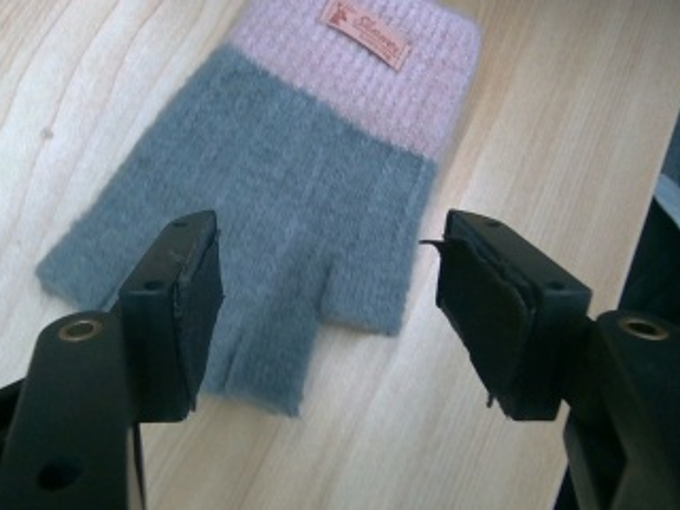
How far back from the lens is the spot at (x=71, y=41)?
16.7 centimetres
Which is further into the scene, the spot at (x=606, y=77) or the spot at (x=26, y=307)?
the spot at (x=606, y=77)
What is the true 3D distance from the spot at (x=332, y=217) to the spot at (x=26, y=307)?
11.0 centimetres
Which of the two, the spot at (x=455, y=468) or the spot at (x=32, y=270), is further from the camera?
the spot at (x=455, y=468)
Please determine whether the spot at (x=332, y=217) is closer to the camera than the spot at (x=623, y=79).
yes
